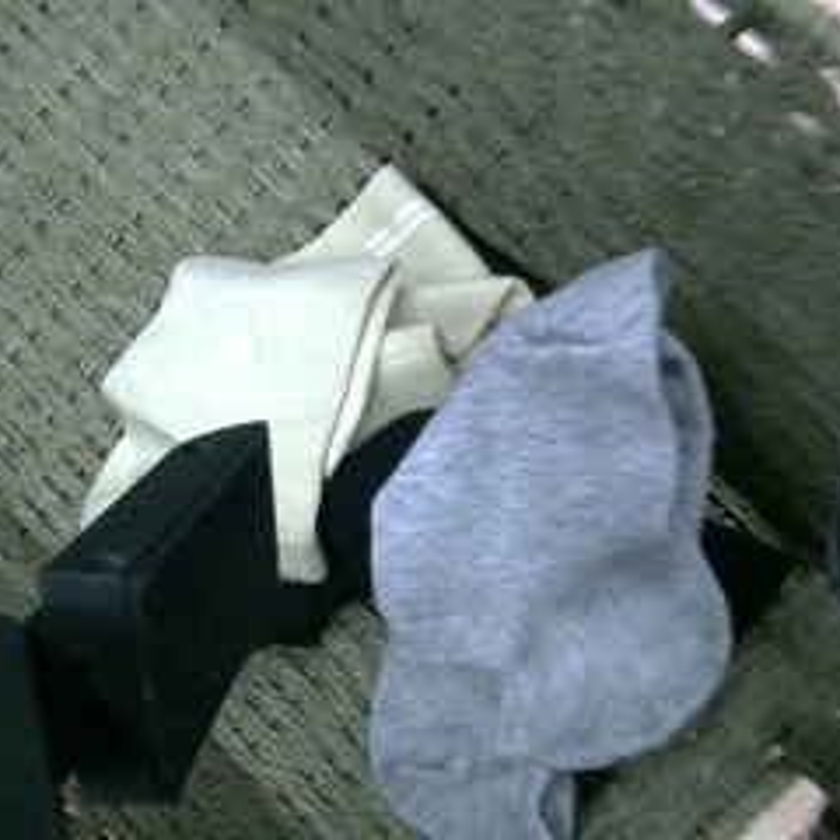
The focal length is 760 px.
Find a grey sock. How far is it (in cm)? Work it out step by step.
Location: (551, 603)
Opposite edges: (376, 544), (698, 544)
Apparent size = 698 - 376 = 322 px
Actual size ≈ 7.7 cm
Distance from the camera = focal length × actual size / apparent size = 760 × 7.7 / 322 = 18.2 cm
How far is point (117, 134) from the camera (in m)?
0.255
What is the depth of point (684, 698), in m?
0.182
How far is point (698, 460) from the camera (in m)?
0.194
